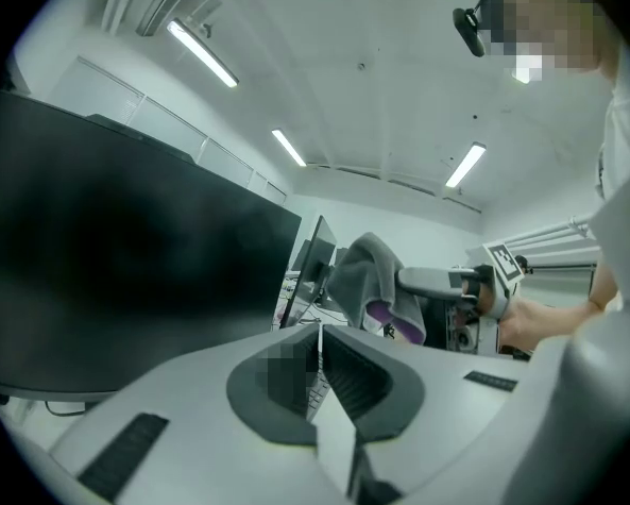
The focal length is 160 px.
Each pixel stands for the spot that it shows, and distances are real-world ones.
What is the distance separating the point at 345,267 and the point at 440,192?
15.577 ft

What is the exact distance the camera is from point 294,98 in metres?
2.161

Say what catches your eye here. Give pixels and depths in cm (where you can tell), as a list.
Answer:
- cloth [372, 281]: 18.7 cm
- monitor [115, 274]

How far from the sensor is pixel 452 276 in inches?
5.81

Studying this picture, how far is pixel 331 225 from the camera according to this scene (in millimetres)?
4142

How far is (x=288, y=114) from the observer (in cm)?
259.4

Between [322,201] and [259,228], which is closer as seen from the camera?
[259,228]

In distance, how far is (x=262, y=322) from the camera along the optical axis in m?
0.295

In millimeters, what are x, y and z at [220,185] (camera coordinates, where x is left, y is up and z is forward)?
(116, 81, 171)

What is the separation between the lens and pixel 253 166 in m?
3.075

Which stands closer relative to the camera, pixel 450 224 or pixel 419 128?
pixel 419 128

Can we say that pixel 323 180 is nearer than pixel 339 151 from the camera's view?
No

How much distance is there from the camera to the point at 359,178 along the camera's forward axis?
4143 mm

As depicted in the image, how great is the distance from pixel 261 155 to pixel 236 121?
0.950 meters

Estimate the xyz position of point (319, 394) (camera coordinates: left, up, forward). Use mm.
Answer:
(-8, -381, 349)

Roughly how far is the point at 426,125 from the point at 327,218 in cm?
300.9

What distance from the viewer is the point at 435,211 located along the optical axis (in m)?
3.469

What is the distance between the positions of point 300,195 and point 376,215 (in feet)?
7.389
